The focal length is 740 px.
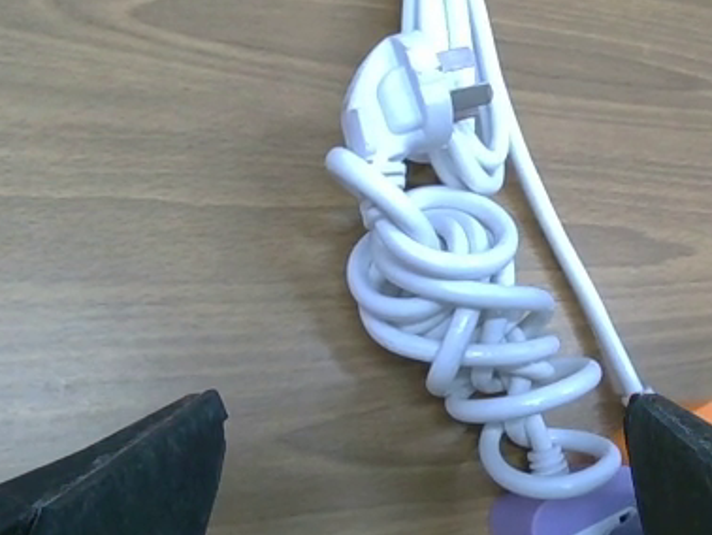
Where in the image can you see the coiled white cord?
[449,270]

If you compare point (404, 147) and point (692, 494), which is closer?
point (692, 494)

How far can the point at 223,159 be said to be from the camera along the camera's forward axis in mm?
259

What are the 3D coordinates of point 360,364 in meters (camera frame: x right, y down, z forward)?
(0.002, 0.034, 0.255)

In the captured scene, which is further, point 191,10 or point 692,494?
point 191,10

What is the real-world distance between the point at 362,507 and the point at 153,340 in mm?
87

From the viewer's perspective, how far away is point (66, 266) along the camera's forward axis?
0.237 meters

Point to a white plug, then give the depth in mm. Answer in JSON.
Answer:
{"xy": [407, 95], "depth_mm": 218}

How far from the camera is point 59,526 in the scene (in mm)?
92

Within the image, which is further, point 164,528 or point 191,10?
point 191,10

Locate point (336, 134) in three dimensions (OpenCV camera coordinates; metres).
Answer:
(-0.006, -0.047, 0.273)

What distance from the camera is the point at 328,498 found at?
0.791ft

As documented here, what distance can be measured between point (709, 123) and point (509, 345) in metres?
0.177

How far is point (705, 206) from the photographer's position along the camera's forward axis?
31.6cm

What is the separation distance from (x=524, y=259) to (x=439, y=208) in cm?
6.3

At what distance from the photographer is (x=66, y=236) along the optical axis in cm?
24.0

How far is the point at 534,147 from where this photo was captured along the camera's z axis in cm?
29.6

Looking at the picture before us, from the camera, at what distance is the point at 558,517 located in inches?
8.97

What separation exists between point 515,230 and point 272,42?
0.114 metres
